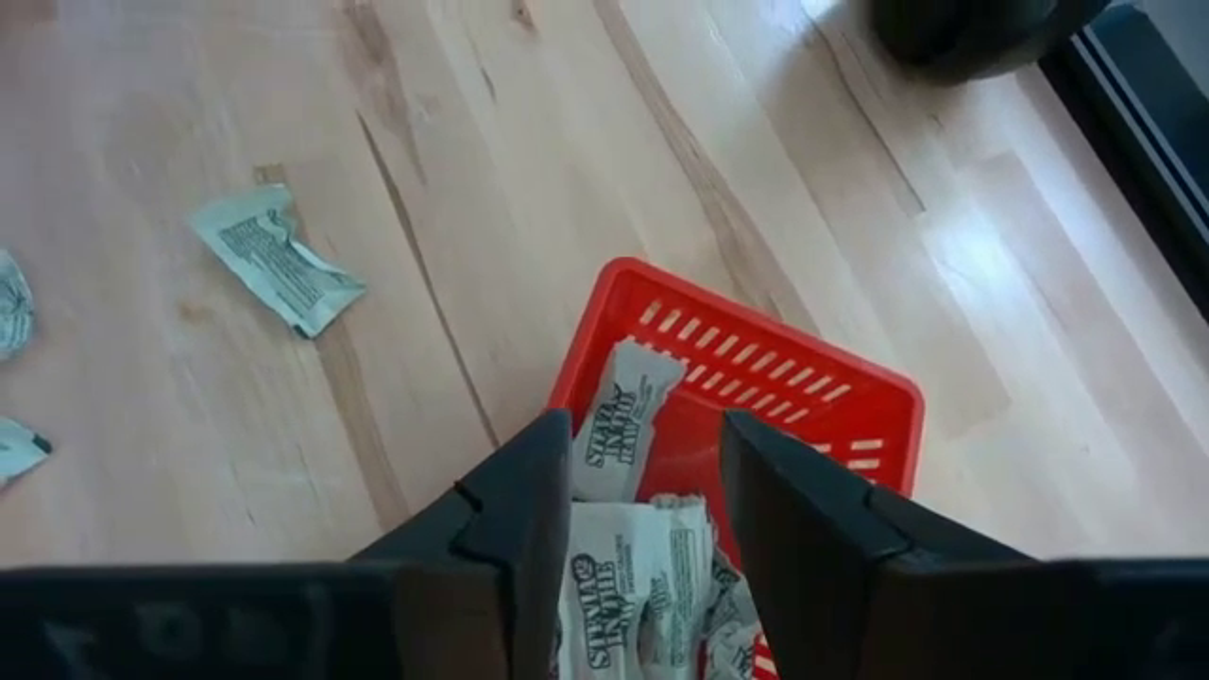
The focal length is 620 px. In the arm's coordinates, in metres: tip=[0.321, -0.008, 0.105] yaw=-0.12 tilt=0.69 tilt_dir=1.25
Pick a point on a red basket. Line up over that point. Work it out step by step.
Red basket: at (762, 369)
Spot straight below the gripper: (578, 490)
Gap right in the picture ≈ 0.058 m
Gap up in the picture ≈ 0.038 m
Picture right, in the arm's axes = (cos(yaw), sin(yaw)) = (cos(-0.12), sin(-0.12)) = (0.993, -0.120)
Picture up, in the arm's axes = (-sin(yaw), cos(yaw)) = (0.120, 0.993)
Move = gap right × picture right + gap up × picture up = 0.058 × (0.993, -0.120) + 0.038 × (0.120, 0.993) = (0.062, 0.031) m
New position = tip + move = (0.321, -0.008) + (0.062, 0.031) = (0.383, 0.023) m
Length of the move = √(0.062² + 0.031²) = 0.069 m
Already lined up (within 0.02 m)? 0.069 ≥ 0.02, so no
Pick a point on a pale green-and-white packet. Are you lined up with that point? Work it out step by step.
Pale green-and-white packet: at (305, 286)
Spot straight below the gripper: (578, 490)
Gap right in the picture ≈ -0.098 m
Gap up in the picture ≈ 0.066 m
Picture right, in the arm's axes = (cos(yaw), sin(yaw)) = (cos(-0.12), sin(-0.12)) = (0.993, -0.120)
Picture up, in the arm's axes = (-sin(yaw), cos(yaw)) = (0.120, 0.993)
Move = gap right × picture right + gap up × picture up = -0.098 × (0.993, -0.120) + 0.066 × (0.120, 0.993) = (-0.089, 0.077) m
New position = tip + move = (0.321, -0.008) + (-0.089, 0.077) = (0.232, 0.069) m
Length of the move = √((-0.089)² + 0.077²) = 0.118 m
Lined up (within 0.02 m)? 0.118 ≥ 0.02, so no
